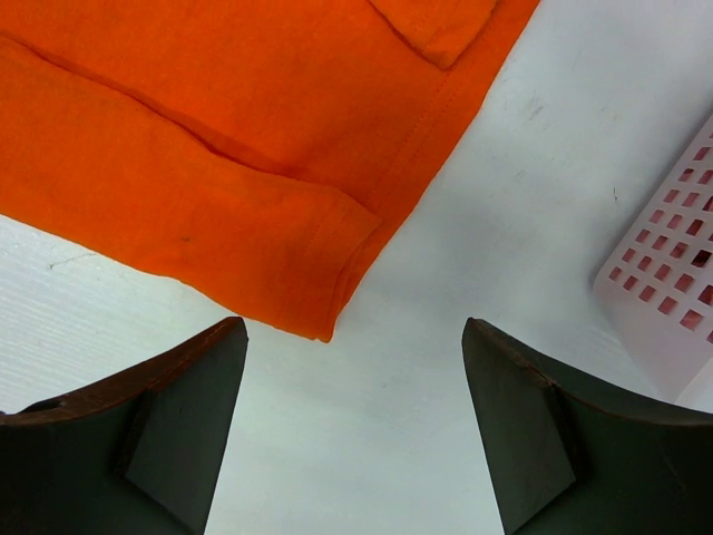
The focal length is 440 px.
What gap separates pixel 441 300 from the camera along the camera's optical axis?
0.226 m

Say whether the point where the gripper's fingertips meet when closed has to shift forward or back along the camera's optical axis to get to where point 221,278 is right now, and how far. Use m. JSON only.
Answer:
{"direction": "forward", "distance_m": 0.053}

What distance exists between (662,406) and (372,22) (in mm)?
160

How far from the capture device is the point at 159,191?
0.182 metres

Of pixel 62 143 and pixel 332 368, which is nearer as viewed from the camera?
pixel 62 143

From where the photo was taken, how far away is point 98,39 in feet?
0.523

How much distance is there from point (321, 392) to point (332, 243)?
0.086m

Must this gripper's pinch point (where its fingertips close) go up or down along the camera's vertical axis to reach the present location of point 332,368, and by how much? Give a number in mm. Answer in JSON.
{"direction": "down", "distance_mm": 33}

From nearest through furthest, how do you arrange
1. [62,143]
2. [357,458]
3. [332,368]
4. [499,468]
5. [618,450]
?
1. [618,450]
2. [499,468]
3. [62,143]
4. [332,368]
5. [357,458]

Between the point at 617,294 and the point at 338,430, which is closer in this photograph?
the point at 617,294

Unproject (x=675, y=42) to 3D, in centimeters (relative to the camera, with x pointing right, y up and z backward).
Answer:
(14.4, 9.9, -19.3)

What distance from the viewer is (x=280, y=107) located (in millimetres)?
178

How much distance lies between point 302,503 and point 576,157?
0.245m

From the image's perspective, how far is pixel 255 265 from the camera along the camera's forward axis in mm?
202

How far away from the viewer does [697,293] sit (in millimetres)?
157

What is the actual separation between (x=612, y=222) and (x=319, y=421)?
188mm

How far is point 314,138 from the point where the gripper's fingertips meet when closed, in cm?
8.4

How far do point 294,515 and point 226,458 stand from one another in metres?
0.062

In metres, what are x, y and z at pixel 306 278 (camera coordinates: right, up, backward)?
(-0.021, -0.006, -0.203)

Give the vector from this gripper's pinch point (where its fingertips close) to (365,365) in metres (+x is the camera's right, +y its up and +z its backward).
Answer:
(0.007, -0.032, -0.085)

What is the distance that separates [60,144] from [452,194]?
0.165 m

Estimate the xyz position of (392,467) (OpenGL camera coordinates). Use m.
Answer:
(0.024, -0.122, -0.264)

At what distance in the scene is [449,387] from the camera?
0.248m

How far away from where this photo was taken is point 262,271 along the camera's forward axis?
20.3 centimetres

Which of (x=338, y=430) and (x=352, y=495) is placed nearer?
(x=338, y=430)

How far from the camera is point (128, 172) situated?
6.94 inches

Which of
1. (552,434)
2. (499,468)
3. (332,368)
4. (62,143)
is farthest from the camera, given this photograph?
(332,368)
